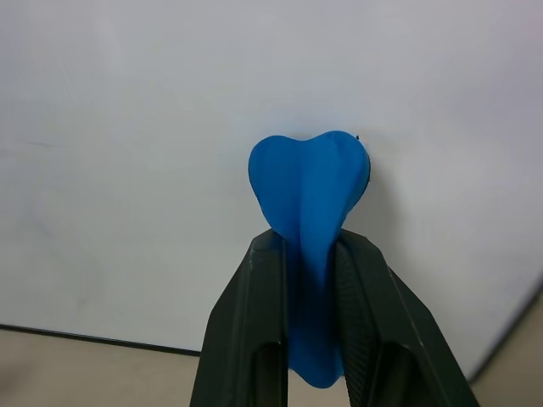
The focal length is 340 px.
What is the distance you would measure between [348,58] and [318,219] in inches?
1.73

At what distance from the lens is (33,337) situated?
0.571 ft

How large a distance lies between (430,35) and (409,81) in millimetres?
12

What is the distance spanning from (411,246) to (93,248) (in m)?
0.125

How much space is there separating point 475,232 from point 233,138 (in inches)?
3.31

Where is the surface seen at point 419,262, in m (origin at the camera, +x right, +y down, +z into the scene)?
(0.054, 0.021, 0.117)

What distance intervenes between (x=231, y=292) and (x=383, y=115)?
0.064 m

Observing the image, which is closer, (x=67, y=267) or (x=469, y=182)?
(x=469, y=182)

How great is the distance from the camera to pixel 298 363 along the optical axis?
8.8cm

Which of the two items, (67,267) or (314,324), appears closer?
(314,324)

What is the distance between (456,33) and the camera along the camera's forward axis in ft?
0.272

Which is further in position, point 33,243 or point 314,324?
point 33,243

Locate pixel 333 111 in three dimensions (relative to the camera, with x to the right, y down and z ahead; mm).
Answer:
(19, -26, 96)

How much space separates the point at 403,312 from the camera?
0.209 feet

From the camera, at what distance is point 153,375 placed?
6.46 inches

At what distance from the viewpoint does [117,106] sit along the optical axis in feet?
0.342

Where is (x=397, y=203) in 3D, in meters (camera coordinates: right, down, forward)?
(0.042, 0.000, 0.107)

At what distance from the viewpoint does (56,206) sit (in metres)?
0.130

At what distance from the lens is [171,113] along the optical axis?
0.103 metres

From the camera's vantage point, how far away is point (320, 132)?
98mm
